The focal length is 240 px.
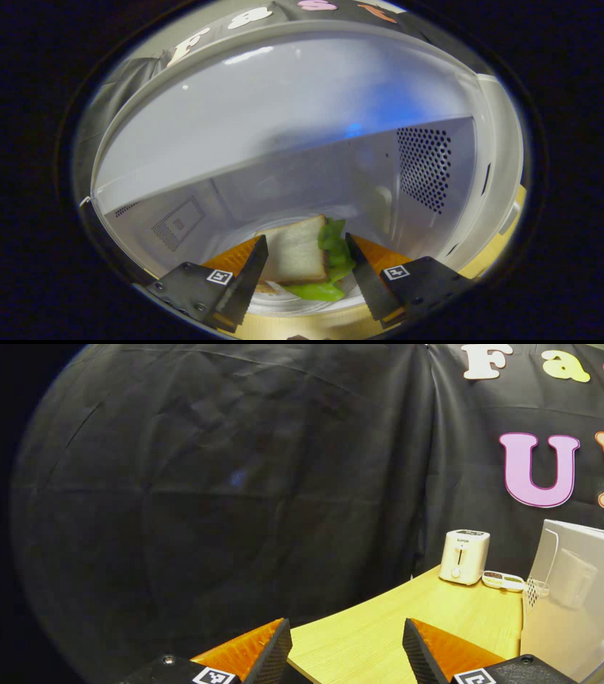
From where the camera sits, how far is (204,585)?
1.501ft

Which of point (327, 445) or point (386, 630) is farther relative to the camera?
point (327, 445)

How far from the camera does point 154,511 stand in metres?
0.398

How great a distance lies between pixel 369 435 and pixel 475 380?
65.2cm

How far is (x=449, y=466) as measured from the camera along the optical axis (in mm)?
753

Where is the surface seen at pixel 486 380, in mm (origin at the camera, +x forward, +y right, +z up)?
(570, 722, 662)

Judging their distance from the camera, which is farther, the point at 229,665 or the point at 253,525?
the point at 253,525

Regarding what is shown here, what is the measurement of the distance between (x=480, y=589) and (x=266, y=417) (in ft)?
2.493

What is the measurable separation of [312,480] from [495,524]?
0.664 meters

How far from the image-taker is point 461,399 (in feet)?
2.257

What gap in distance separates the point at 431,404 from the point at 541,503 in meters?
0.654

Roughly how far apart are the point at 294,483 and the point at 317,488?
6.6 centimetres

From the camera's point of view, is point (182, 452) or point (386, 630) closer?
point (386, 630)

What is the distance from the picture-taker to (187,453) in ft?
1.366

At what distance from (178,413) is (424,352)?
3.914 ft

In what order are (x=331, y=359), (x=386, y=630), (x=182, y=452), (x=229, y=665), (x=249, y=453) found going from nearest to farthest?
1. (x=229, y=665)
2. (x=386, y=630)
3. (x=182, y=452)
4. (x=249, y=453)
5. (x=331, y=359)

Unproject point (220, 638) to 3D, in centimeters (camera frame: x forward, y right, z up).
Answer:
(47.1, -22.3, -34.2)

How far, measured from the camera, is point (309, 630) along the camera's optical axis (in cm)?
32.0

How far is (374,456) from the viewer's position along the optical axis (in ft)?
2.128

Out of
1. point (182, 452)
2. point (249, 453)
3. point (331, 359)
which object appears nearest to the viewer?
point (182, 452)

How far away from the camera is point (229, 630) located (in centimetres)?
48.4

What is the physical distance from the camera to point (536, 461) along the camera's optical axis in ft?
1.452

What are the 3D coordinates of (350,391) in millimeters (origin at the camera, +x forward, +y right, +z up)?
(585, 124, 416)
